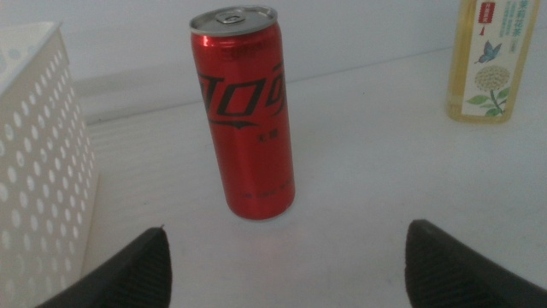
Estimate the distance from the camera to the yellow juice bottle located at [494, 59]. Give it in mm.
347 mm
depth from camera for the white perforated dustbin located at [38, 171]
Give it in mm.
229 mm
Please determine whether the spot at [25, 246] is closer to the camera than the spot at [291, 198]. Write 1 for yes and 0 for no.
1
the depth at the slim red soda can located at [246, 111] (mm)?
232 mm
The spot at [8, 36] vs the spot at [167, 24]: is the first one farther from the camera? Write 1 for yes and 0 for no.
0
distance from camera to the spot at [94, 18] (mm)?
427 mm
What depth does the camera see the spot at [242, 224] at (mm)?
304 mm
